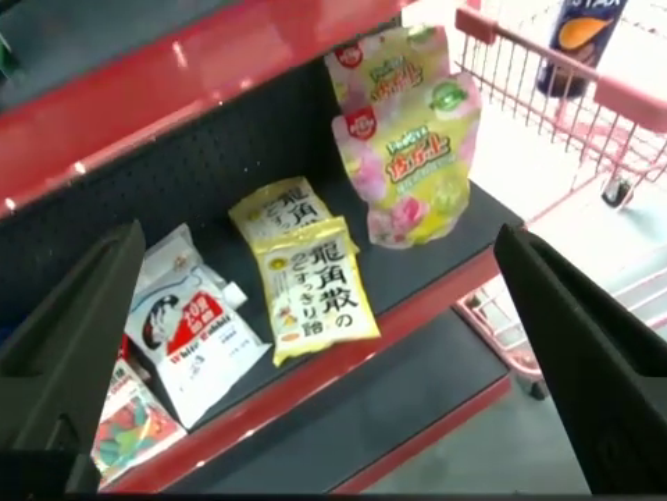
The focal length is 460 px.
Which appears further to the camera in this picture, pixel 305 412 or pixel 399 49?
pixel 305 412

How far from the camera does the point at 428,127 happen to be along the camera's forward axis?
533 mm

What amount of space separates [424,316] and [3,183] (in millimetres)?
501

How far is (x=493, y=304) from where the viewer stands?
105.2 cm

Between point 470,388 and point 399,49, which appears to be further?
point 470,388

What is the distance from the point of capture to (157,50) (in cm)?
21.9

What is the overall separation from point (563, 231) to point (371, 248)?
79.0 centimetres

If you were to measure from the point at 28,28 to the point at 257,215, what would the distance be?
0.43 m

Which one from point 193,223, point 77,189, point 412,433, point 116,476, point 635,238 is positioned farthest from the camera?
point 635,238

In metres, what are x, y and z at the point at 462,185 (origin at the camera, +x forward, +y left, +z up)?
(0.599, -0.162, 0.081)

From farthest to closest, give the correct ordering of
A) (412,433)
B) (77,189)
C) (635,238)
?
(635,238) > (412,433) > (77,189)

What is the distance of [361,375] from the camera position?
36.58 inches

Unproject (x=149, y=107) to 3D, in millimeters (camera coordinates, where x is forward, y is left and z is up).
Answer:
(224, 94, 72)

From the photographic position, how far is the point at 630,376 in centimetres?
8.3

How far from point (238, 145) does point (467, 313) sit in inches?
23.33

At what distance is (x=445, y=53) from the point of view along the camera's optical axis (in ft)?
2.09

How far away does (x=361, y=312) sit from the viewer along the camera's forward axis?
552mm

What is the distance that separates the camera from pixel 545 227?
4.036ft

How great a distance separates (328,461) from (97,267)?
2.762 ft

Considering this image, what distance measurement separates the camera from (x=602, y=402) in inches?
3.50

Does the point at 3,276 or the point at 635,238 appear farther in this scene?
the point at 635,238

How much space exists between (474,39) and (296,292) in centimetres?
41.9

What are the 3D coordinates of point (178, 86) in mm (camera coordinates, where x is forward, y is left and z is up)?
(227, 80, 84)
